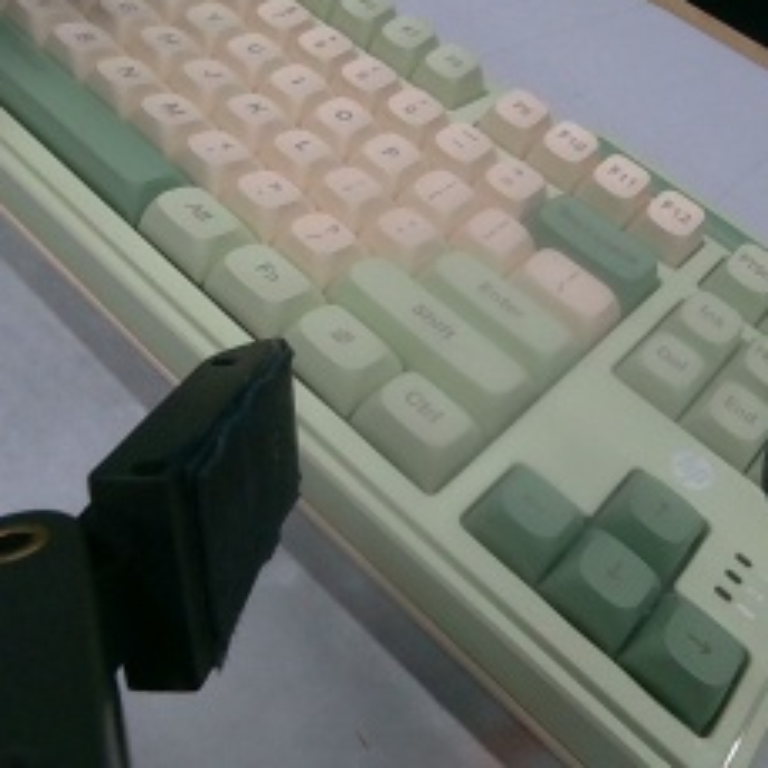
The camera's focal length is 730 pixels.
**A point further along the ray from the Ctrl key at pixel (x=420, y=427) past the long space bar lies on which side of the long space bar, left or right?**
Left.

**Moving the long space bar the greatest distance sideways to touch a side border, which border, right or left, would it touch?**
Right.

